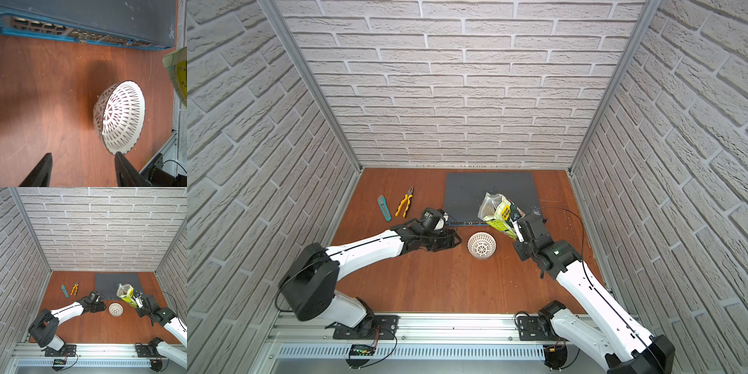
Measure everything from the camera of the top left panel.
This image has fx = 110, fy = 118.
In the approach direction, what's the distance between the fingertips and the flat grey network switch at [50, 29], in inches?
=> 2.9 in.
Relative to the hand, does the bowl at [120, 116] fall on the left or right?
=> Right.
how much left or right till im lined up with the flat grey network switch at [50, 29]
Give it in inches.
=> Left 1.5 in.
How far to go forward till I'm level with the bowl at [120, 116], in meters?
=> 0.114 m.
